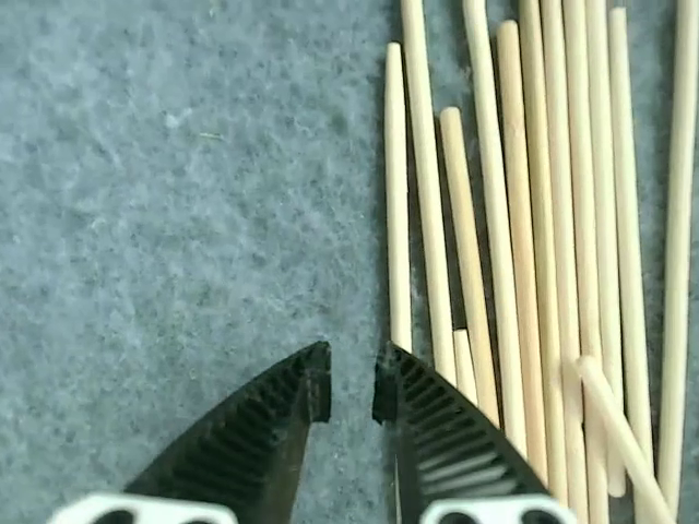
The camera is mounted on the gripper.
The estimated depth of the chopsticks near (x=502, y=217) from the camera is 13.7 centimeters.
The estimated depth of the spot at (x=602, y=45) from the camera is 13.4 centimeters.
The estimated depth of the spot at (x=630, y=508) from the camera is 14.8 centimeters.
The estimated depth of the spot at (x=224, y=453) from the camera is 8.8 centimeters.
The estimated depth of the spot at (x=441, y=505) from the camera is 7.7 centimeters.
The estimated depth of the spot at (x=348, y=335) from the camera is 14.2 centimeters.
